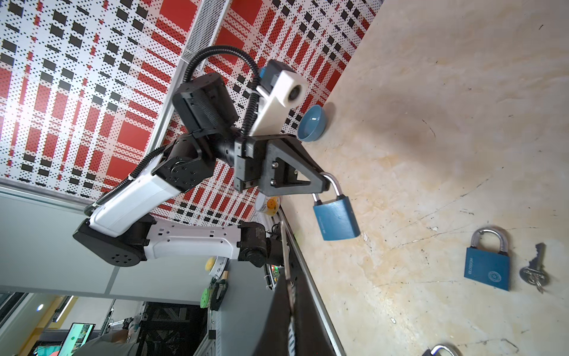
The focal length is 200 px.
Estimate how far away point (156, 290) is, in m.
0.90
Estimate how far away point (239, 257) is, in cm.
47.4
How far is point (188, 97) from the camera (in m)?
0.25
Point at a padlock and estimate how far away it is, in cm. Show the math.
Location: (487, 266)
Endpoints: (486, 283), (491, 227)
Size in pixels = √((491 - 486)² + (283 - 227)²) = 56 px
Physical size ≈ 6.2 cm
Distance from the camera = focal length × physical size / size in pixels = 200 × 6.2 / 56 = 22.1 cm
